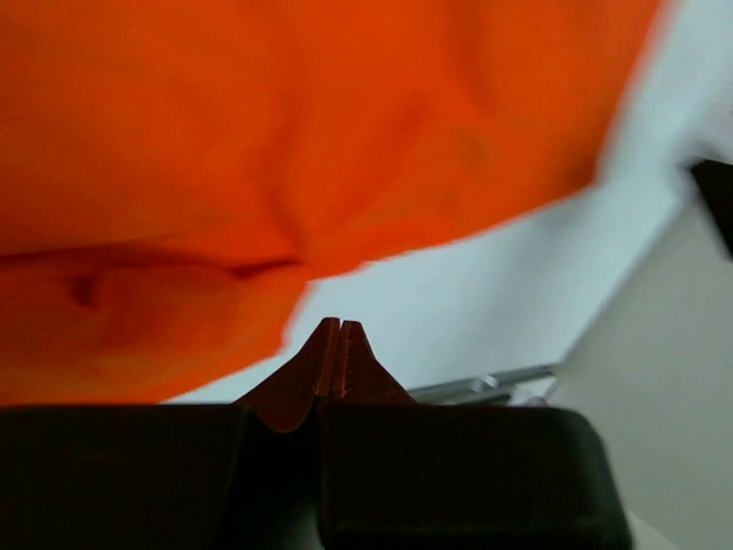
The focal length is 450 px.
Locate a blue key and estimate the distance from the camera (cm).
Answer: Not in this picture
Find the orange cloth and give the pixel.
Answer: (286, 149)
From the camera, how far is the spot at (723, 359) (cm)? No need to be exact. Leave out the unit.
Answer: 66
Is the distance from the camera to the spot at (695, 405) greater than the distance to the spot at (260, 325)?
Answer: Yes
